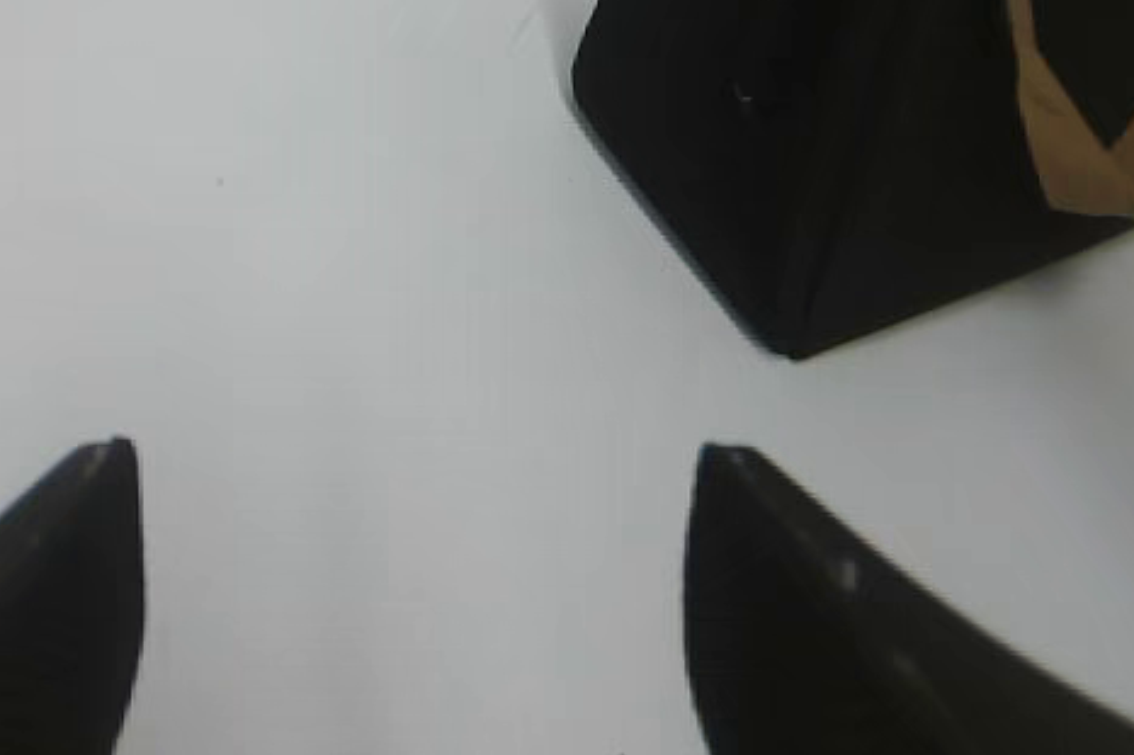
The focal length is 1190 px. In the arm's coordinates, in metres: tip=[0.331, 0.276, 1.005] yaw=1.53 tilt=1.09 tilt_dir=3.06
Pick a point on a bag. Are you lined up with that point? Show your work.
Bag: at (875, 59)
Spot straight below the gripper: below the image
Gap right in the image ≈ 0.140 m
Gap up in the image ≈ 0.202 m
Image right, in the arm's axes = (cos(yaw), sin(yaw)) = (cos(1.53), sin(1.53)) = (0.041, 0.999)
Image up, in the arm's axes = (-sin(yaw), cos(yaw)) = (-0.999, 0.041)
Move = gap right × image right + gap up × image up = 0.140 × (0.041, 0.999) + 0.202 × (-0.999, 0.041) = (-0.196, 0.148) m
New position = tip + move = (0.331, 0.276) + (-0.196, 0.148) = (0.135, 0.424) m
Length of the move = √((-0.196)² + 0.148²) = 0.246 m
Lined up (within 0.02 m)? 0.246 ≥ 0.02, so no
